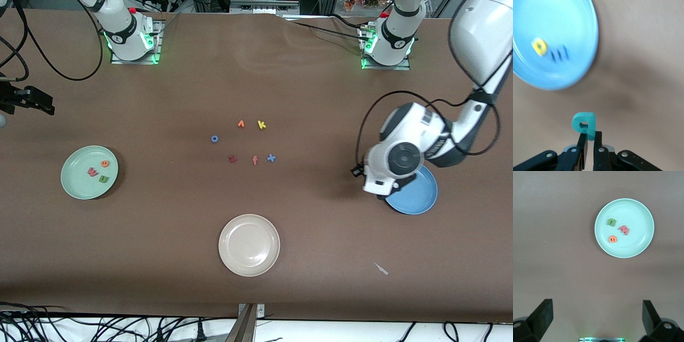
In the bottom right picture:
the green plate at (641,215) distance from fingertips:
40.4 cm
